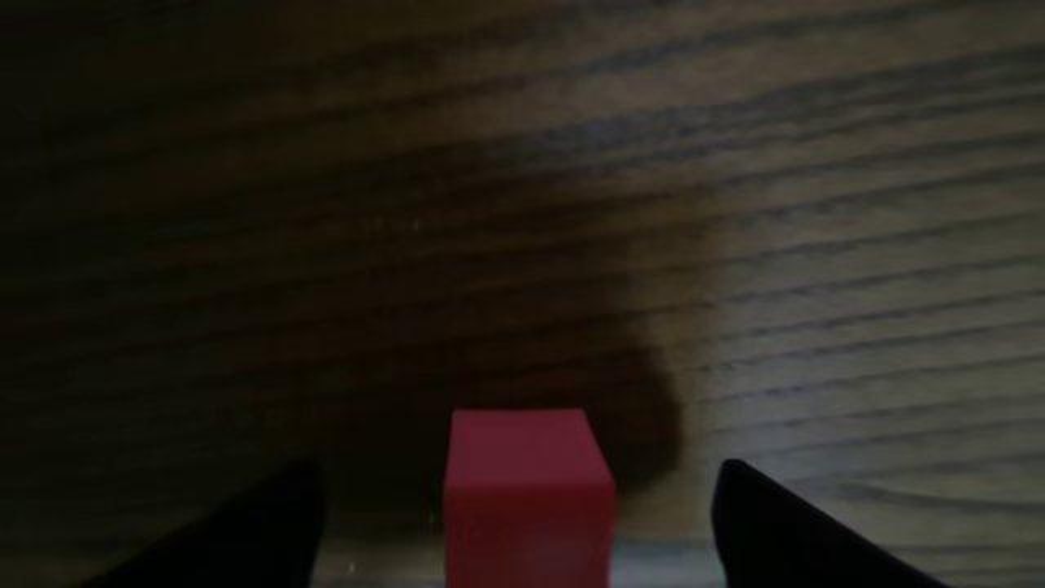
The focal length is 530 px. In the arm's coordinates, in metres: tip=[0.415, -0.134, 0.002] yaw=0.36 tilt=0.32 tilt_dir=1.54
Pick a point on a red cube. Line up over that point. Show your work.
Red cube: pixel (528, 490)
Going straight down, the gripper lands at: (512, 491)
Error right in the image ≈ 0.001 m
Error up in the image ≈ 0.012 m
Image right, in the arm's axes = (cos(yaw), sin(yaw)) = (cos(0.36), sin(0.36)) = (0.936, 0.352)
Image up, in the arm's axes = (-sin(yaw), cos(yaw)) = (-0.352, 0.936)
Move = error right · image right + error up · image up = 0.001 · (0.936, 0.352) + 0.012 · (-0.352, 0.936) = (-0.003, 0.012) m
Target = tip + move = (0.415, -0.134) + (-0.003, 0.012) = (0.412, -0.122) m
Distance to move = √((-0.003)² + 0.012²) = 0.012 m
Lined up before the move (within 0.02 m)? 0.012 < 0.02, so yes
